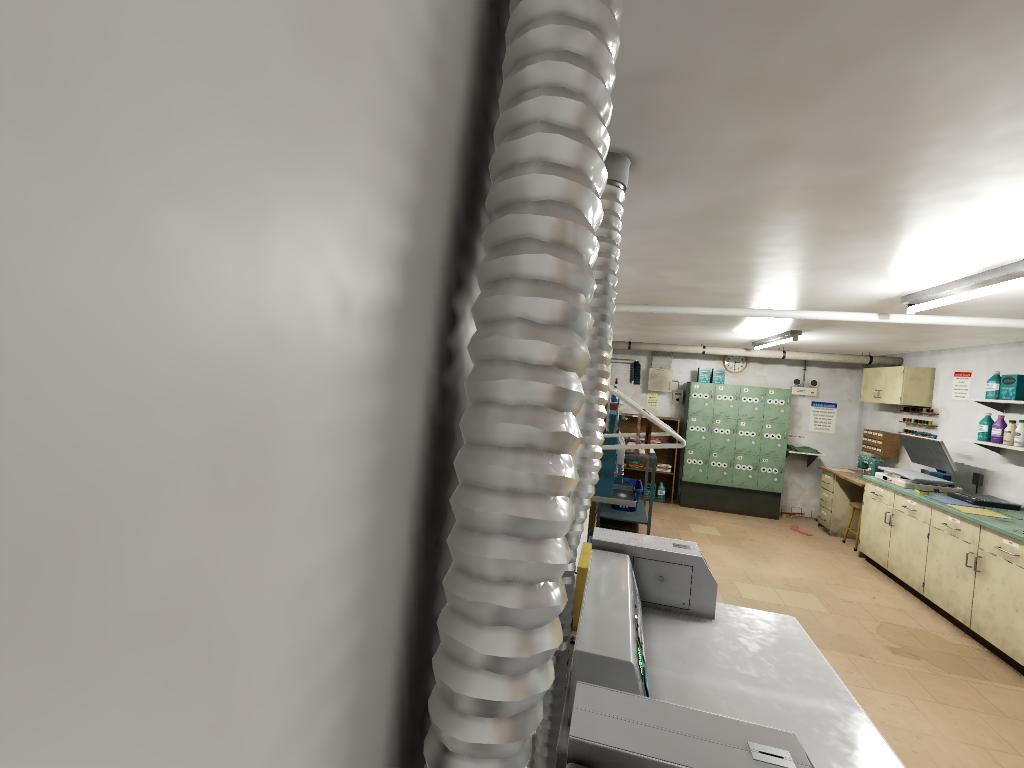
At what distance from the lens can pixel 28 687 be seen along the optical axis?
128 millimetres

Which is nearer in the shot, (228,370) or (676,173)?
(228,370)

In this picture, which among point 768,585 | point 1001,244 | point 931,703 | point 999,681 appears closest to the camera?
point 1001,244

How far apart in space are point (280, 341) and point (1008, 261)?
100.52 inches

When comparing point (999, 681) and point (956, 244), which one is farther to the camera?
point (999, 681)

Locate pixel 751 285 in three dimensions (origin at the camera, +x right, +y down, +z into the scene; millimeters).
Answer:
(1296, -533, 2433)

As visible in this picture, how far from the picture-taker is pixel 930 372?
457.7 cm

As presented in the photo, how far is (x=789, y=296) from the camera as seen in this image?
8.635 feet

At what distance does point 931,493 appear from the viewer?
3876mm

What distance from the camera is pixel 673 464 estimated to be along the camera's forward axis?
622.5cm

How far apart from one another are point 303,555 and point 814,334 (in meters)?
4.906

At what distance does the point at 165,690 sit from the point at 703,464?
6426mm

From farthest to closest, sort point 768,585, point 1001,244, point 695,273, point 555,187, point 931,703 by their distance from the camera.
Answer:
point 768,585 > point 931,703 > point 695,273 > point 1001,244 > point 555,187

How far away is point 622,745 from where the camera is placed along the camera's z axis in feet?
2.043

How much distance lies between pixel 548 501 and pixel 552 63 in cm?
38.4

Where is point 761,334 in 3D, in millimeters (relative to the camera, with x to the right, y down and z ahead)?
(2468, -490, 4449)

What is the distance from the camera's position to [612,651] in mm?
884

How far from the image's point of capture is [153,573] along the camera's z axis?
0.525 ft

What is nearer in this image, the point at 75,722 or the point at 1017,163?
the point at 75,722

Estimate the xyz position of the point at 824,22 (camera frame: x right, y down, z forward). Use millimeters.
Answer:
(480, -555, 690)

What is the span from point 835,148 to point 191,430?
134.7 cm

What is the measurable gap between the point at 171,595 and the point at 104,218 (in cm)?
13.3

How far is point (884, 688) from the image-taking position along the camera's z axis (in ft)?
8.335
